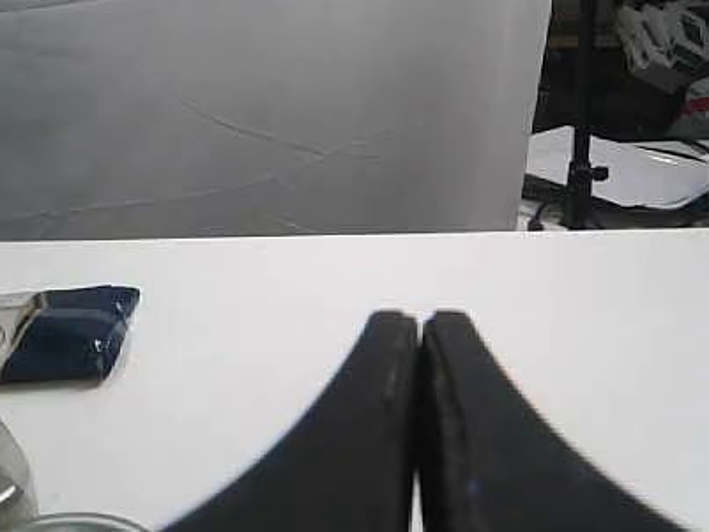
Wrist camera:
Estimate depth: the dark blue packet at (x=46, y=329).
That's 55.8 cm.
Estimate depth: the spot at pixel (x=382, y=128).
That's 104.8 cm.
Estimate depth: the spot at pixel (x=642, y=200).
That's 106.2 cm.
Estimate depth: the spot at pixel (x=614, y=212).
That's 103.7 cm.
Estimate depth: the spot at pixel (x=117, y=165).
That's 107.1 cm.
